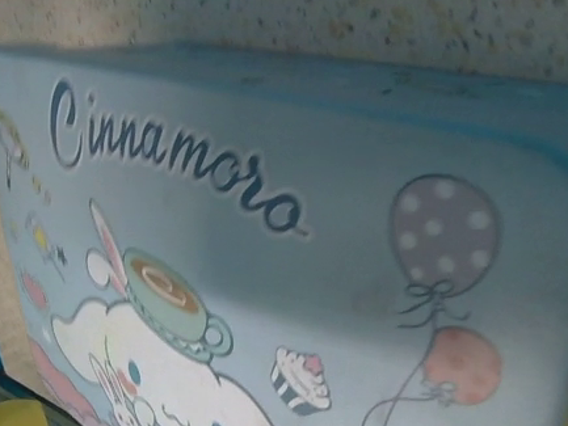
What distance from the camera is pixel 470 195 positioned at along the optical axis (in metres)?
0.07

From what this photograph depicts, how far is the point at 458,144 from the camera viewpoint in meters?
0.07

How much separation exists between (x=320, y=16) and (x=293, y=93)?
83 mm

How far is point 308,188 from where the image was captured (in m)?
0.09

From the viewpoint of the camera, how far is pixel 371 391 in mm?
91

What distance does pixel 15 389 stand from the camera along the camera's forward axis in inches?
20.38

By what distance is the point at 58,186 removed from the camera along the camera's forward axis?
13.8cm

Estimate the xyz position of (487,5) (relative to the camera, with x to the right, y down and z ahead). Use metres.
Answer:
(0.050, -0.051, 0.127)

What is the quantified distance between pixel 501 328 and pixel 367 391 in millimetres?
29

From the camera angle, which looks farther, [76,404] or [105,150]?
[76,404]

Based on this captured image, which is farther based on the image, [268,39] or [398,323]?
[268,39]

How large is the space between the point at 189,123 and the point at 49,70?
0.163 feet

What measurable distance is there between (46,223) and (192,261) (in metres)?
0.06

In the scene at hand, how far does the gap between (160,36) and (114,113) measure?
109 millimetres

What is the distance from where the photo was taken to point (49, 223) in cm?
14.8

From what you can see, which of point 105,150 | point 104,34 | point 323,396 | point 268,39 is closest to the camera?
point 323,396

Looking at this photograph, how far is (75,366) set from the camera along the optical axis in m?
0.17

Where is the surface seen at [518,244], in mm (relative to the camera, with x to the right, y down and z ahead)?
(32, 4, 68)

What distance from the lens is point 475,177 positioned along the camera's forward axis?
70 mm

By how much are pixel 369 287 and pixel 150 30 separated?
170mm

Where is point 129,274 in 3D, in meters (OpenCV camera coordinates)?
(-0.039, 0.016, 0.129)

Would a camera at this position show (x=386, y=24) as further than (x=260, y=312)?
Yes

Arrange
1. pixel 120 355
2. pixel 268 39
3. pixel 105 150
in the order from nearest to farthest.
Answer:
pixel 105 150 < pixel 120 355 < pixel 268 39
